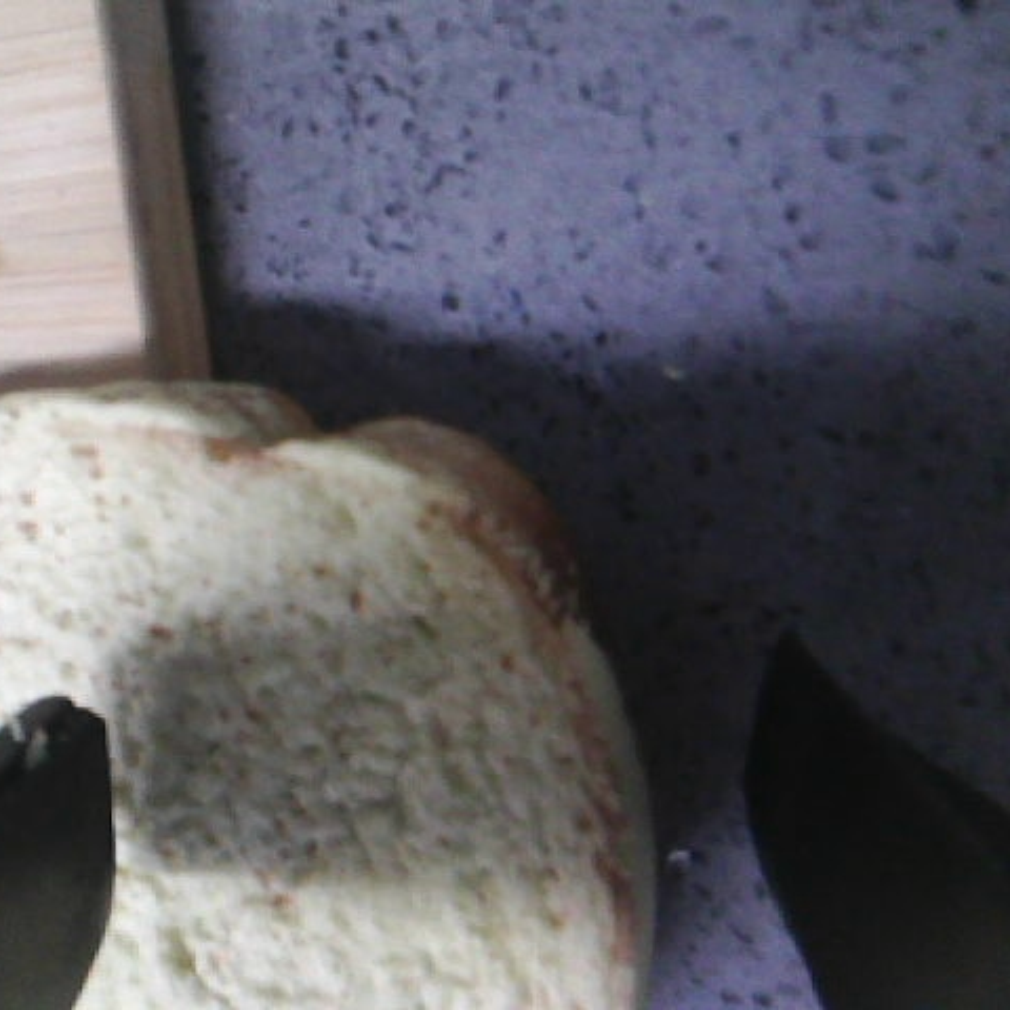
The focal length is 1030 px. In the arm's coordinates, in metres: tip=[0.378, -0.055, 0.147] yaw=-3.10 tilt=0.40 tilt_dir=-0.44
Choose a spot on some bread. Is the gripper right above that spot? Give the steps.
Bread: pixel (377, 783)
Spot straight below the gripper: (437, 752)
Gap right in the picture: about -0.007 m
Gap up in the picture: about -0.005 m
Picture right, in the arm's axes = (cos(yaw), sin(yaw)) = (cos(-3.10), sin(-3.10)) = (-0.999, -0.042)
Picture up, in the arm's axes = (-sin(yaw), cos(yaw)) = (0.042, -0.999)
Move = gap right * picture right + gap up * picture up = -0.007 * (-0.999, -0.042) + (-0.005) * (0.042, -0.999) = (0.007, 0.005) m
Goal = tip + move = (0.378, -0.055) + (0.007, 0.005) = (0.385, -0.050) m
Distance to move = sqrt(0.007^2 + 0.005^2) = 0.009 m
Lined up (within 0.02 m)? 0.009 < 0.02, so yes
